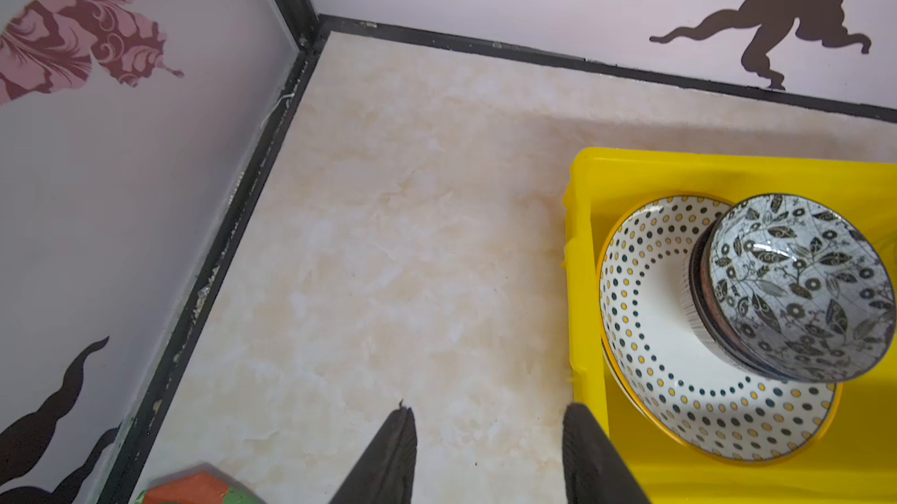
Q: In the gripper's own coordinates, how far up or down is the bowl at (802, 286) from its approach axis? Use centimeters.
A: Down by 8.4 cm
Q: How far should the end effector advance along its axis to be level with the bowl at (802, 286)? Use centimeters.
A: 16.9 cm
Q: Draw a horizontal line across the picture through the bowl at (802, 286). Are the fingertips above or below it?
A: Below
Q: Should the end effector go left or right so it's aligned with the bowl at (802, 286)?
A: Right
